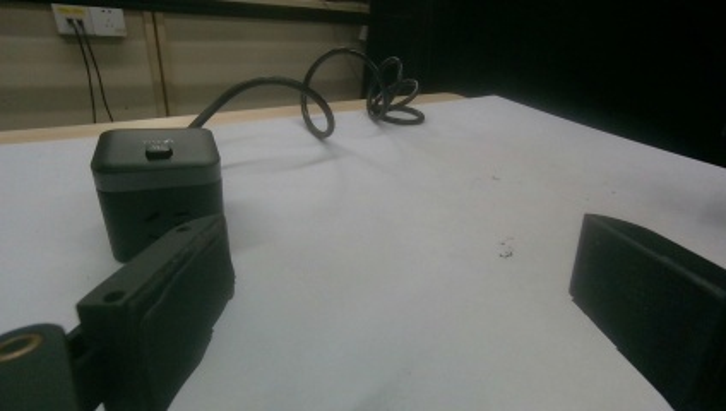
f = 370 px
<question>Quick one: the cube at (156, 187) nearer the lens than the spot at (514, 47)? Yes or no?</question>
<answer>Yes.</answer>
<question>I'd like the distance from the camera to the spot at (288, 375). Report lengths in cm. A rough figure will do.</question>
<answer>16 centimetres.</answer>
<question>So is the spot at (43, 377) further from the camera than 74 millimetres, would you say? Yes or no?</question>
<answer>No.</answer>
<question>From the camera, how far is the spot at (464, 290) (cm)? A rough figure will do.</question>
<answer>22 centimetres.</answer>
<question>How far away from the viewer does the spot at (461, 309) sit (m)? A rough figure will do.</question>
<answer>0.21 metres.</answer>
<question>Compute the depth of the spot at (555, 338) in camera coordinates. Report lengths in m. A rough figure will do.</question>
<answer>0.20 metres.</answer>
